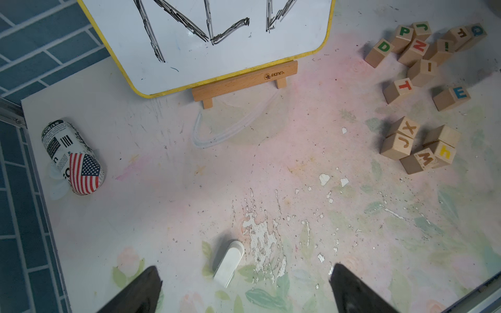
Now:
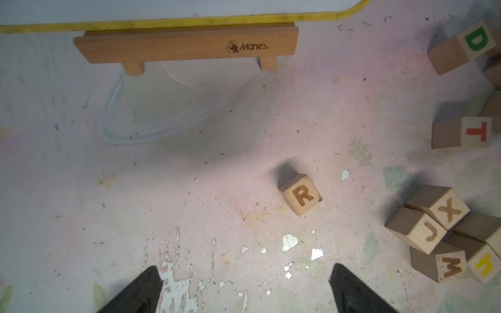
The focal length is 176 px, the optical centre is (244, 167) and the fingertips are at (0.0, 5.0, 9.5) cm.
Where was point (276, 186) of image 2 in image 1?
[305, 147]
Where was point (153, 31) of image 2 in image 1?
[226, 79]
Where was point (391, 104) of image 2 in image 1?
[355, 88]
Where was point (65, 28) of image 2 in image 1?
[185, 87]
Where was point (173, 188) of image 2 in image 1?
[242, 164]
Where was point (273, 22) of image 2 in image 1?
[283, 62]
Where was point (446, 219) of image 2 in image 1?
[410, 132]
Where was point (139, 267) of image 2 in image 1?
[231, 221]
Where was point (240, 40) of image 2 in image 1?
[271, 72]
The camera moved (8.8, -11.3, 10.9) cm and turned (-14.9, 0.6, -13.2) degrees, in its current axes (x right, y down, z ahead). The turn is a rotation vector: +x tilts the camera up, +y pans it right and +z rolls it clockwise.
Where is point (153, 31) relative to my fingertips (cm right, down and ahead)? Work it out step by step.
Match in image 1: (226, 79)
Lens distortion: small
With the camera's turn undone = (226, 79) rotated by (14.9, -0.6, 13.2) degrees = (251, 9)
Disparity in x = 251 - 153 = 98 px
Pixels from centre = 251 - 244 = 7 px
Depth = (focal length × move right - pixels from centre × move ahead) / disparity = (176 × 8.8 - 7 × 10.9) / 98 = (1548.8 - 76.3) / 98 = 1472.5 / 98 = 15.0 cm
Right of the camera ≈ -7.8 cm
Down from the camera ≈ -10.9 cm
From the fingertips = (right, down, depth) - fingertips = (-7.8, -10.9, 15.0) - (0.0, 5.0, 9.5) = (-7.8, -15.9, 5.5) cm
Is that point where the fingertips would close? no
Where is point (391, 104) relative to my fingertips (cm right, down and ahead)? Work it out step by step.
Match in image 1: (355, 88)
Lens distortion: small, but non-square pixels can throw off triangulation
Depth by eye ≈ 20.2 cm
Right of the camera ≈ 16.9 cm
Down from the camera ≈ -6.8 cm
From the fingertips = (right, down, depth) - fingertips = (16.9, -6.8, 20.2) - (0.0, 5.0, 9.5) = (16.9, -11.8, 10.7) cm
Is that point where the fingertips would close? no
